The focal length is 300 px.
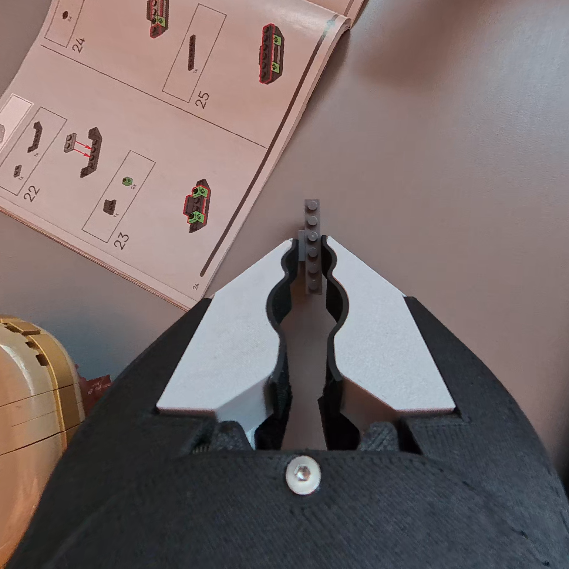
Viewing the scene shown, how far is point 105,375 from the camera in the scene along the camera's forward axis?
6.32 inches

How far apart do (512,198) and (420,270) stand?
0.064m

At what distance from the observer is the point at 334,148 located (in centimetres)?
16.5

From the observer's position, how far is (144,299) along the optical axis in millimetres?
174

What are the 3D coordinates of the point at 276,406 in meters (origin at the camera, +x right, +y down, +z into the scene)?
(-0.001, 0.030, 0.078)

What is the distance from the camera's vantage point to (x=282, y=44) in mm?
163

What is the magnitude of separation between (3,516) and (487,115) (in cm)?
27.5

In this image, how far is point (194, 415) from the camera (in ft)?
0.222

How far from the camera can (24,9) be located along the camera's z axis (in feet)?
0.660

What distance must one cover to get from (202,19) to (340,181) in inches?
4.99

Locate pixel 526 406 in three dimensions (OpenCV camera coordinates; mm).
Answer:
(120, 60, 140)

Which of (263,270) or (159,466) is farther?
(263,270)

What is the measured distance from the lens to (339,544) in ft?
0.147

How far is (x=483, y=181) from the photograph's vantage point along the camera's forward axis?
0.494ft

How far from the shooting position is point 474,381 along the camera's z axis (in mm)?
67

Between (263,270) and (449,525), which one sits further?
(263,270)

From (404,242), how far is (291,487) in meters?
0.134

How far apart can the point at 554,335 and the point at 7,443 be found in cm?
23.6

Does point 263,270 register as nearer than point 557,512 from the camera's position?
No

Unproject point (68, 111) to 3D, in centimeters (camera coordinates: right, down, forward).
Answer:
(-13.0, -10.7, 19.0)

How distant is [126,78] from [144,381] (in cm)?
19.4
